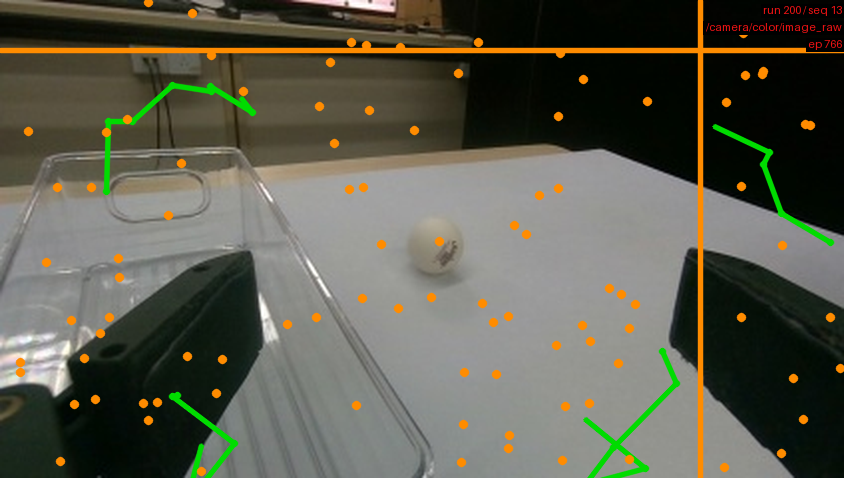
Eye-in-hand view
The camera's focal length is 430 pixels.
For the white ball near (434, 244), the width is 3.7 centimeters.
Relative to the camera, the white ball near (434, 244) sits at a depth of 29.2 centimeters.
